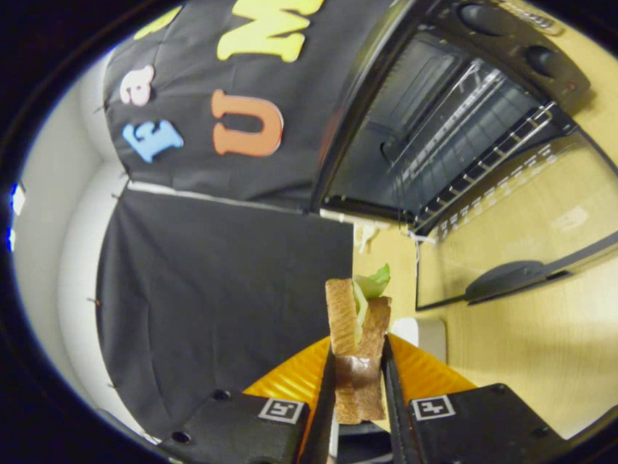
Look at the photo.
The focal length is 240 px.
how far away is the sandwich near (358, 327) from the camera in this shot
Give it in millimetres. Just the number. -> 113
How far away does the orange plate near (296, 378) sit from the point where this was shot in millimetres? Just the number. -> 87
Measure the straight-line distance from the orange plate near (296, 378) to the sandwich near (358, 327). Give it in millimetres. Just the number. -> 45
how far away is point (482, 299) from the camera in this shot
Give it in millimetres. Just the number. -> 216
